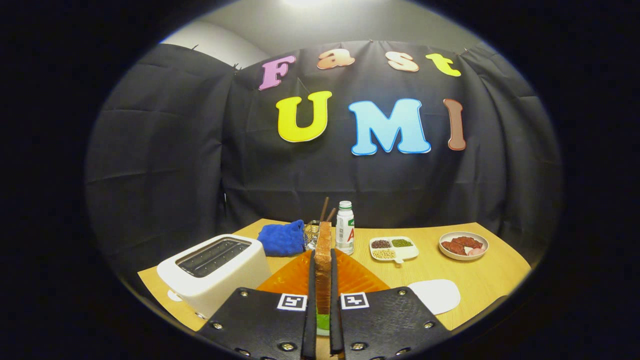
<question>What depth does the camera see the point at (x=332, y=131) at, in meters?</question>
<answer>~0.691 meters</answer>
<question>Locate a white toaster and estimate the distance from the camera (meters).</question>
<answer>(x=215, y=270), 0.170 meters</answer>
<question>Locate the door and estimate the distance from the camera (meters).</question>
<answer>No door in view, so I can't say.</answer>
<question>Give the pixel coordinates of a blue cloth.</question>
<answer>(x=282, y=238)</answer>
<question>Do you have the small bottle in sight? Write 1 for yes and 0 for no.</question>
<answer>1</answer>
